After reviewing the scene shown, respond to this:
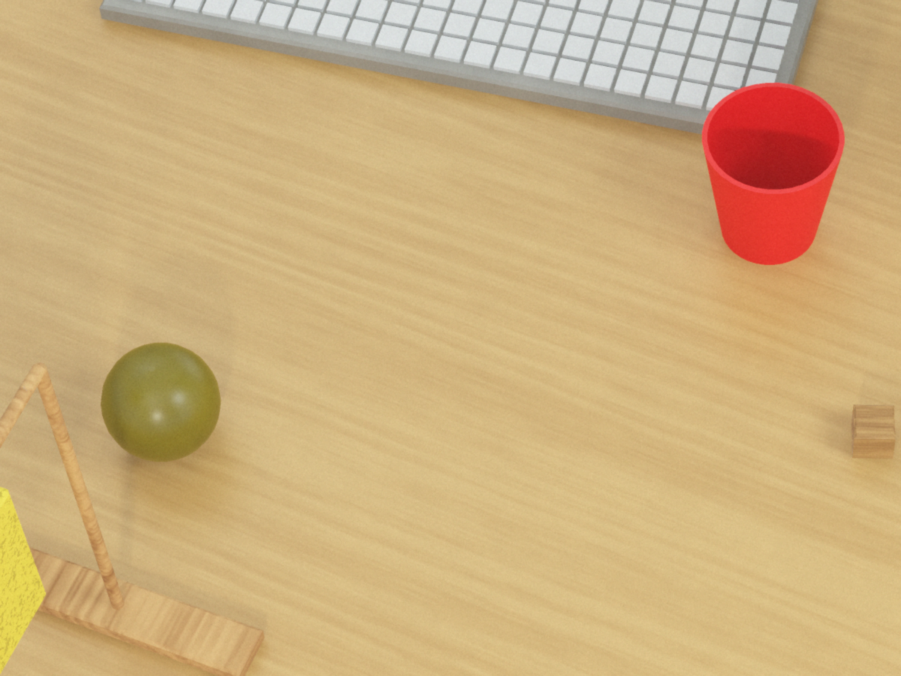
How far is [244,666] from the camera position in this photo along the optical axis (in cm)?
148.0

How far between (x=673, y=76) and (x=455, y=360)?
0.23 meters

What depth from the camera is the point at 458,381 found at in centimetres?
158.6

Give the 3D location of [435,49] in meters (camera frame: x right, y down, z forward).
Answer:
(-0.009, -0.178, 1.709)

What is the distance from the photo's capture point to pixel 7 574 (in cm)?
134.9

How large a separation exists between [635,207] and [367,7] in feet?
0.72

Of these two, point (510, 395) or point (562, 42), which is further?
point (562, 42)

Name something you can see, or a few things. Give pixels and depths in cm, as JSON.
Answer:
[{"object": "ball", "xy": [161, 402], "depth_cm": 151.8}, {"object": "cup", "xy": [771, 156], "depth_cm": 162.5}]

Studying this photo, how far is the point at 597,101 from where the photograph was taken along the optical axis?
1.68 m

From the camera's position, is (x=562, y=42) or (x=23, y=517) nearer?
(x=23, y=517)

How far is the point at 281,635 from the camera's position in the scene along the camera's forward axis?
4.924 ft

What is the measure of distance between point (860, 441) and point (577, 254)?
8.37 inches

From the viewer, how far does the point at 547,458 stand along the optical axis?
1553mm

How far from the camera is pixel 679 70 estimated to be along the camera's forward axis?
5.523 ft

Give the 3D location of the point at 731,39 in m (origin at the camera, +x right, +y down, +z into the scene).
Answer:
(0.172, -0.182, 1.698)

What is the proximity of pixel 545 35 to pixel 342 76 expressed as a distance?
0.421 feet

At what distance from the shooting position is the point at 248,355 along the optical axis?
1.61m
